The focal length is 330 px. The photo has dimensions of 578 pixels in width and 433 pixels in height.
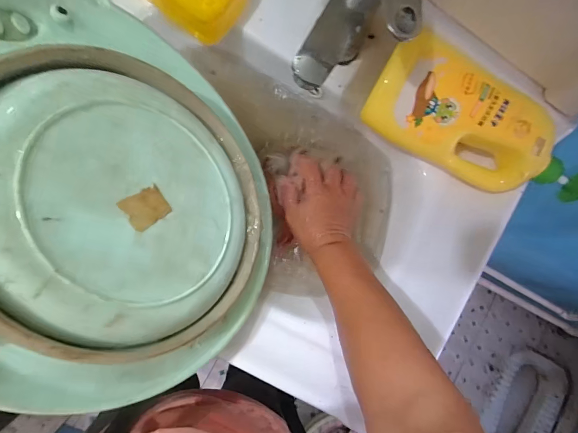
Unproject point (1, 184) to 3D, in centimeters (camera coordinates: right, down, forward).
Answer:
(-17.7, -1.9, 21.3)

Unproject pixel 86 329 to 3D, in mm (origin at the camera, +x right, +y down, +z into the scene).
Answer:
(-142, 80, 233)

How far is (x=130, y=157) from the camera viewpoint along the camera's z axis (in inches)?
11.08

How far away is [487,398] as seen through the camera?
126.1 centimetres

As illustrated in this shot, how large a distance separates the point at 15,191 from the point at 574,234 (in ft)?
4.250

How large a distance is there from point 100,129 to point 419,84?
1.045 ft

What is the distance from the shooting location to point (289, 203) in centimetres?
41.7

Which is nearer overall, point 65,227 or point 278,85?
point 65,227

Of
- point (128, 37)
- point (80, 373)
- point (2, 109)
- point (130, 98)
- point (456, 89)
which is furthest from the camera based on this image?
point (456, 89)

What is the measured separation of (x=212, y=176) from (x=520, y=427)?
1682mm

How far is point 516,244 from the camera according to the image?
1.214m

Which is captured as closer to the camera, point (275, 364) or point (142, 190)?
point (142, 190)

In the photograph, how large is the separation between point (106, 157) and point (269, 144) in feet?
0.721

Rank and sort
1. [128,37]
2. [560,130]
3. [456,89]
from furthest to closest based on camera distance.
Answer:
[560,130] > [456,89] > [128,37]

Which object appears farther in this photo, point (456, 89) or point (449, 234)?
point (449, 234)

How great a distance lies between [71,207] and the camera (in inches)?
9.50

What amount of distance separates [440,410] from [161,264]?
0.821ft

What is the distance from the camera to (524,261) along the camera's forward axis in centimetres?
117.8

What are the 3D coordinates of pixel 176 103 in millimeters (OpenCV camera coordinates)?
(-106, -106, 325)

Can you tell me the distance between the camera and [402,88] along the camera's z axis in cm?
37.6

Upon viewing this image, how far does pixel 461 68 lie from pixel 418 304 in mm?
281

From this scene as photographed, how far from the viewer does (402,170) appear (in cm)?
47.5

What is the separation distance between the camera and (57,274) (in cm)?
22.3
